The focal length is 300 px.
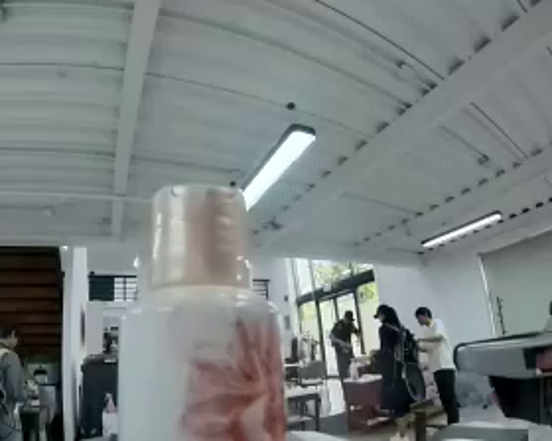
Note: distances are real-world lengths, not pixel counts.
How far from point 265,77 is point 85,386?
3362 mm

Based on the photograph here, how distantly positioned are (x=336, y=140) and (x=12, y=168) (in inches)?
106.06

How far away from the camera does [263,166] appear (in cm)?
218.1

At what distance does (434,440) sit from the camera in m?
1.246

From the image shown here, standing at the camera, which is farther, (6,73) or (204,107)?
(204,107)

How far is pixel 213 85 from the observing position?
1.835 metres

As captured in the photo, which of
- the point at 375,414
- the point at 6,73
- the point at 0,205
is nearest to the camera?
the point at 6,73

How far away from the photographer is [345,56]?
1799mm

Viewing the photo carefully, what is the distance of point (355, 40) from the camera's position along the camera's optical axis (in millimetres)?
1696

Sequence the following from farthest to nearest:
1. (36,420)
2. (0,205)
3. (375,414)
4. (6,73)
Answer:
1. (375,414)
2. (0,205)
3. (36,420)
4. (6,73)

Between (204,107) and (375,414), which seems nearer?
(204,107)

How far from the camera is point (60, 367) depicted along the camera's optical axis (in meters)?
2.817

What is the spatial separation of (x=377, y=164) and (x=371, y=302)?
424.0 cm

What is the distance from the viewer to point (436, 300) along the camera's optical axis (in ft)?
18.185

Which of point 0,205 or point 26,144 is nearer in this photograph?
point 26,144

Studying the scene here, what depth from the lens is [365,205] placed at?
12.277 ft

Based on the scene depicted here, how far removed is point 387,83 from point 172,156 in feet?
5.456

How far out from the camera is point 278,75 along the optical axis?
1.869m

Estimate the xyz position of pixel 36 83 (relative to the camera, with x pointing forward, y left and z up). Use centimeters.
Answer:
(139.6, 133.8, 91.2)

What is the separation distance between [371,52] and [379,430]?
4.276 m

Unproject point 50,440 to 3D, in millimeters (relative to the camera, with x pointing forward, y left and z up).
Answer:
(1919, 2279, -2222)

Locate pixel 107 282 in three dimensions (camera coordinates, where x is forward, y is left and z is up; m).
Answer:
(5.266, 3.387, -1.162)

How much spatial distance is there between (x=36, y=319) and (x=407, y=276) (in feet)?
22.508
